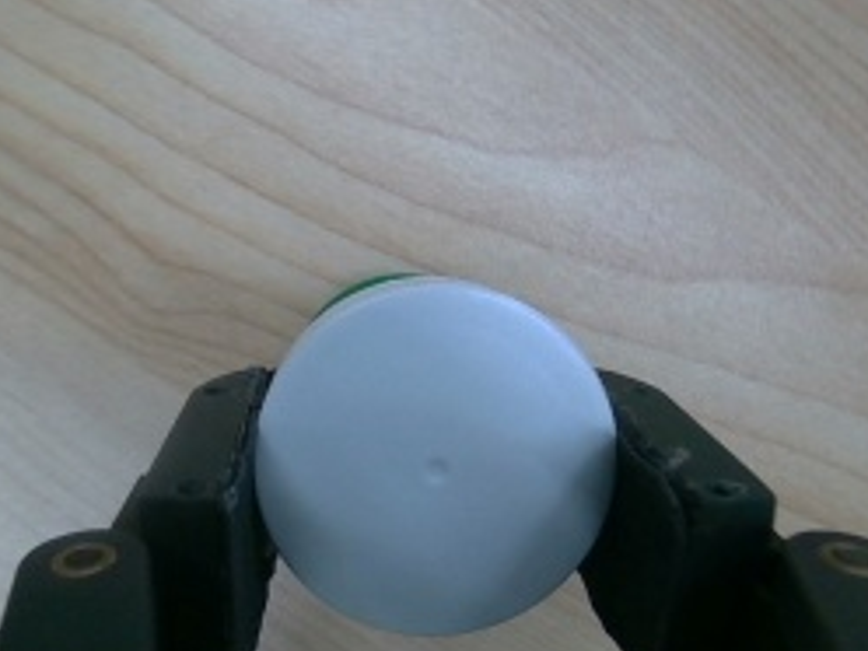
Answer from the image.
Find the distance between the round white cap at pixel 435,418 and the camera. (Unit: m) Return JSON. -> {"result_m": 0.081}
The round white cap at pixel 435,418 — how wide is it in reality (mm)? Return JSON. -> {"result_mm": 39}
